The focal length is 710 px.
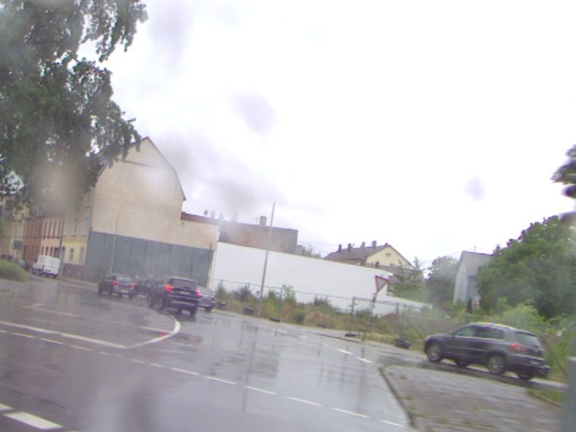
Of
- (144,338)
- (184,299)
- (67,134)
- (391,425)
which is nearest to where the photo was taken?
(391,425)

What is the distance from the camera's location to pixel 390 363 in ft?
65.2

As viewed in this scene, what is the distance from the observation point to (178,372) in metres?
10.6

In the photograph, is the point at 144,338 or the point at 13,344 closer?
the point at 13,344

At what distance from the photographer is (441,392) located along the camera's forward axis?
13921 millimetres

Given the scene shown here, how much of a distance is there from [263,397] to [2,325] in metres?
6.75

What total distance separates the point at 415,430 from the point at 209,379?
3.04m

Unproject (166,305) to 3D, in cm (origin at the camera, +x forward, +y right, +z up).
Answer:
(3253, -570, -402)

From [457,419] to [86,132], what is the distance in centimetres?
2974

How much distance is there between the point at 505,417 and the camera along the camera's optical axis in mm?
11533

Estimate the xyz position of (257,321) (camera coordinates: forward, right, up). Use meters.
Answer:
(40.51, -1.84, -5.81)

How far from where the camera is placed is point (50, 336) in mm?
12915

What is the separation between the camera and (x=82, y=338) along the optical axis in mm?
13467

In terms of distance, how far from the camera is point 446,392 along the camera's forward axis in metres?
14.3

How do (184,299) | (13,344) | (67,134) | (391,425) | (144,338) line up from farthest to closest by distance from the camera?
(67,134) > (184,299) > (144,338) > (13,344) > (391,425)

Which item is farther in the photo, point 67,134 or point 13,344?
point 67,134

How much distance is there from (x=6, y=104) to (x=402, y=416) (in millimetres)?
30681

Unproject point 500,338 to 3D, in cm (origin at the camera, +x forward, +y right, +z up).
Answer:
(2571, 714, -411)

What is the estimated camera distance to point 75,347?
465 inches

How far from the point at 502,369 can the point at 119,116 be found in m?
23.2

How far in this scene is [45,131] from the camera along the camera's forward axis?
1211 inches

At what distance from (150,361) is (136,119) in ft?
96.6
